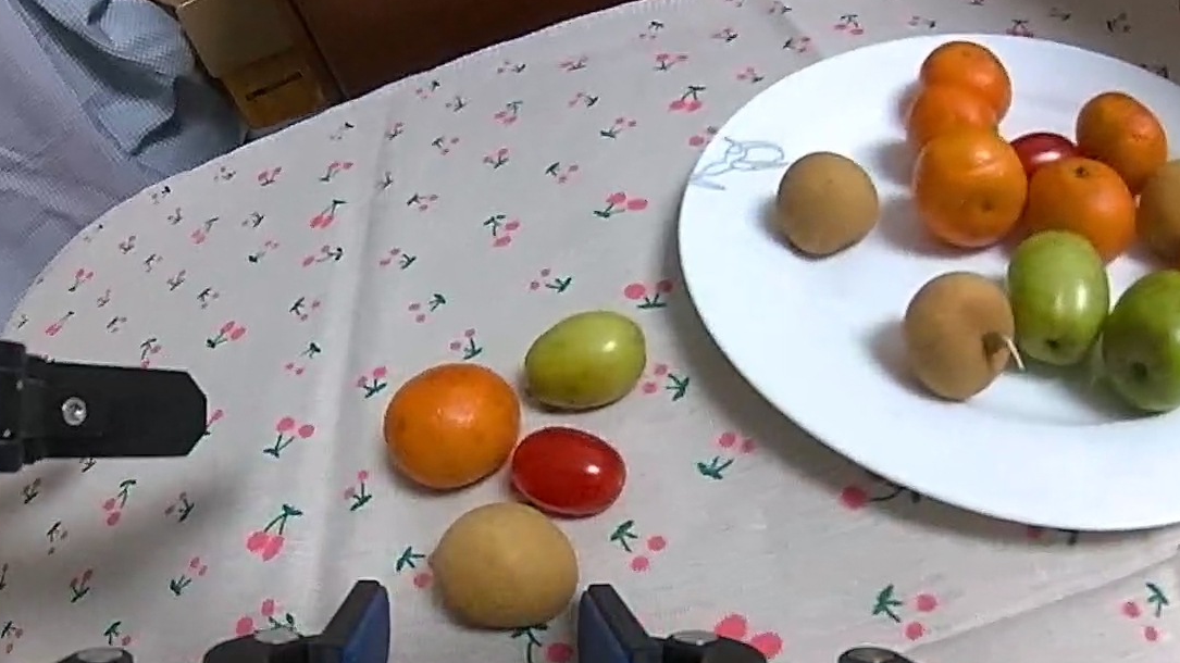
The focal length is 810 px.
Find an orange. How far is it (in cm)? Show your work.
Position in the image: (455, 413)
Opposite edges: (388, 447), (519, 403)
Apparent size = sqrt((519 - 388)^2 + (447 - 403)^2) = 138 px
Actual size ≈ 3.4 cm
Depth = focal length * actual size / apparent size = 810 * 3.4 / 138 = 20.0 cm
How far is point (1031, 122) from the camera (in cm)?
21.1
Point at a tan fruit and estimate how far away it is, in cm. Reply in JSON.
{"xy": [829, 202], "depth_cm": 19.6}
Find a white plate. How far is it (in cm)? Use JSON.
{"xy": [1034, 448], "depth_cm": 14.4}
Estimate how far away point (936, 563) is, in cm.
14.7
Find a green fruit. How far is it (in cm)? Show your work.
Position in the image: (587, 360)
Opposite edges: (524, 360), (645, 360)
Apparent size = 645 - 524 = 121 px
Actual size ≈ 3.1 cm
Depth = focal length * actual size / apparent size = 810 * 3.1 / 121 = 20.8 cm
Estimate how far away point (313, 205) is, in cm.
33.7
